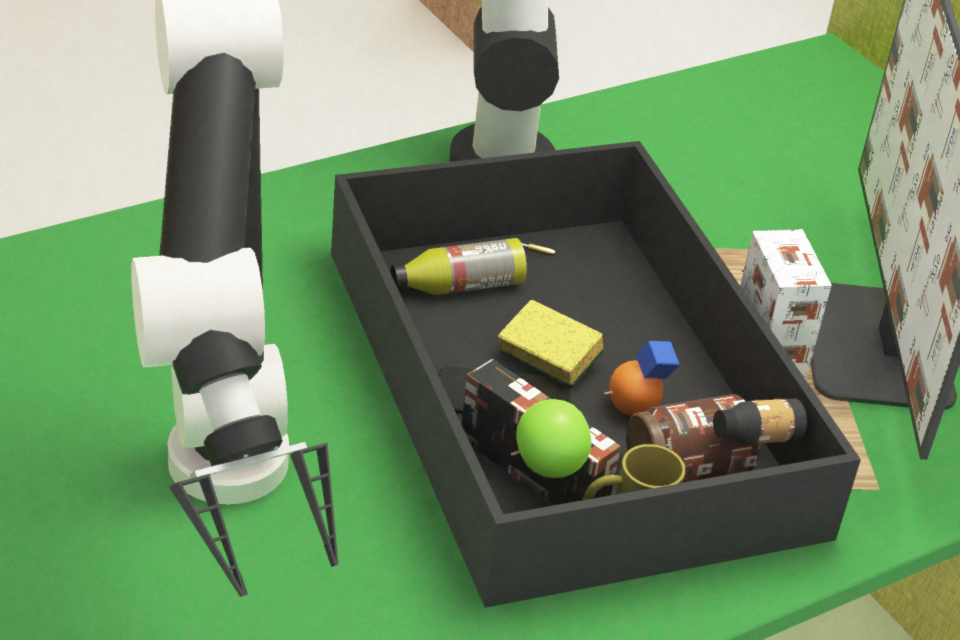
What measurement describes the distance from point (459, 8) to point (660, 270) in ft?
7.390

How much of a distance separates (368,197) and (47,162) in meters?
1.858

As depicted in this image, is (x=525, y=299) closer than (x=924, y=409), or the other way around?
(x=924, y=409)

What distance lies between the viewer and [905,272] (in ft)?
6.822

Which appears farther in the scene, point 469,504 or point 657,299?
point 657,299

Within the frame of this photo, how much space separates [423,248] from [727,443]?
0.525 m

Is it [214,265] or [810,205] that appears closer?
[214,265]

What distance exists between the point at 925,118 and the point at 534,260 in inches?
20.19

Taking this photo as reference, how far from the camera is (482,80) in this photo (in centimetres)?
227.3

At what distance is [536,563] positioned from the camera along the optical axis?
1.801 metres

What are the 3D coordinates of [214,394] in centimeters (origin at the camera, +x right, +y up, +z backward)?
(-23.4, -6.6, -159.3)

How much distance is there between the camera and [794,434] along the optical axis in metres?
1.919

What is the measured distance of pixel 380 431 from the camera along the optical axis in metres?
2.007

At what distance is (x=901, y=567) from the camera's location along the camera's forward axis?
192.5 centimetres

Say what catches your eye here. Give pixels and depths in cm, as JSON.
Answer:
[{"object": "bottle", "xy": [464, 268], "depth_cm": 217.2}, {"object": "sponge", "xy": [551, 343], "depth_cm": 208.2}]

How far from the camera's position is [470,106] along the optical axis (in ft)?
13.777

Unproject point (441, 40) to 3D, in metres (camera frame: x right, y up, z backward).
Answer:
(-0.094, 0.684, -4.420)

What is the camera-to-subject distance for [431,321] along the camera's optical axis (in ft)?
7.088
